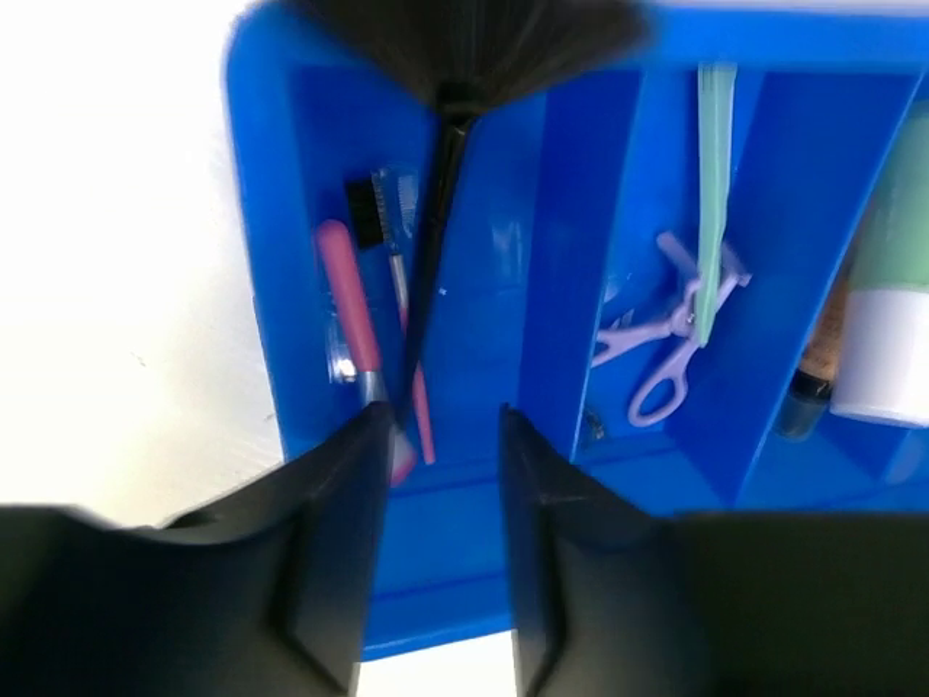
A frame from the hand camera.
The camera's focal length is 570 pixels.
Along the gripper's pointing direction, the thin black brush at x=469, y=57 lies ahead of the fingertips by 19 mm.
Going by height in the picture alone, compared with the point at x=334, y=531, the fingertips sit higher.
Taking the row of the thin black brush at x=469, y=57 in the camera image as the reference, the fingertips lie below it.
